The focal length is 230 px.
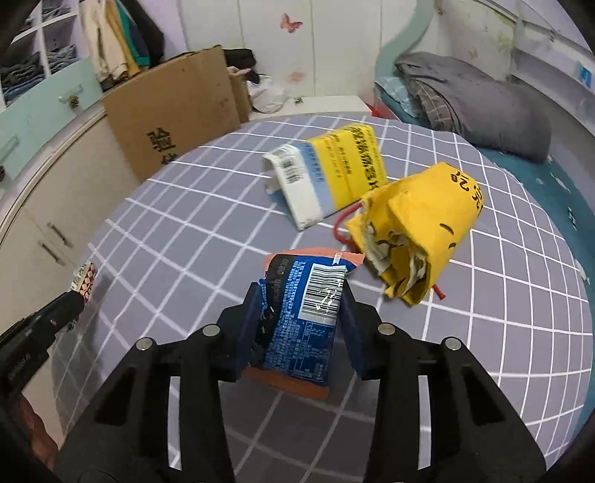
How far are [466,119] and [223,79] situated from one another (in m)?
0.988

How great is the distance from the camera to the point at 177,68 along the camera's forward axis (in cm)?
51.0

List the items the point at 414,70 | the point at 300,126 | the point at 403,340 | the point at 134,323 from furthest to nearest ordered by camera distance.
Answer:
the point at 414,70
the point at 300,126
the point at 134,323
the point at 403,340

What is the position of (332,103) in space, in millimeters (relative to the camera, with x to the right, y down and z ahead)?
(183, -709, 1147)

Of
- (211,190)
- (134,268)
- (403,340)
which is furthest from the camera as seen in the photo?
(211,190)

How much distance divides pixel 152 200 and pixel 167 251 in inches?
3.37

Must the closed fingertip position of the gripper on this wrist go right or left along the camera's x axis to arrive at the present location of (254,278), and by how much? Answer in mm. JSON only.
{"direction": "left", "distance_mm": 31}

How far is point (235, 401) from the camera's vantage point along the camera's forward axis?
0.095 metres

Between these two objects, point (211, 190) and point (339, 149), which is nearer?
point (339, 149)

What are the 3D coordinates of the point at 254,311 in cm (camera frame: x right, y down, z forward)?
(-1.9, 3.5, 9.2)

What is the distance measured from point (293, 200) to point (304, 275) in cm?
6.4

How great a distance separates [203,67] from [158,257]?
736 mm

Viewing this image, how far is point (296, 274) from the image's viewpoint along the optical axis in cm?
11.3

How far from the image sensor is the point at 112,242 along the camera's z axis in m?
0.179

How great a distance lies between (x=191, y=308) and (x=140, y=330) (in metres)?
0.048

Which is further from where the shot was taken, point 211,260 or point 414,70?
point 414,70

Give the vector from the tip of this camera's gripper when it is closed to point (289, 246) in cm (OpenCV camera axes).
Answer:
(-0.8, -2.4, 3.0)

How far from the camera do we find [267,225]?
6.87 inches

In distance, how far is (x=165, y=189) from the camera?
22.1cm

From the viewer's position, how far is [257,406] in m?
0.093

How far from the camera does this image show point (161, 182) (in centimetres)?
23.2

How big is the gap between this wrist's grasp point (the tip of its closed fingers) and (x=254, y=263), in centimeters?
4.2

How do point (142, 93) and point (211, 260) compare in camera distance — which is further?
point (142, 93)

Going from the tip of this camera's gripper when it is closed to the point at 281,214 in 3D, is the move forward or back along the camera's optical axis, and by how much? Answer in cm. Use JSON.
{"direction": "forward", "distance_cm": 5.1}

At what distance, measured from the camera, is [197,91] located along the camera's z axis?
59.2 centimetres

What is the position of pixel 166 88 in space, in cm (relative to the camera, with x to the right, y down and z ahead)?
(-44.0, -46.4, 55.7)

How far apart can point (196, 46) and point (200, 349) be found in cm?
152.7
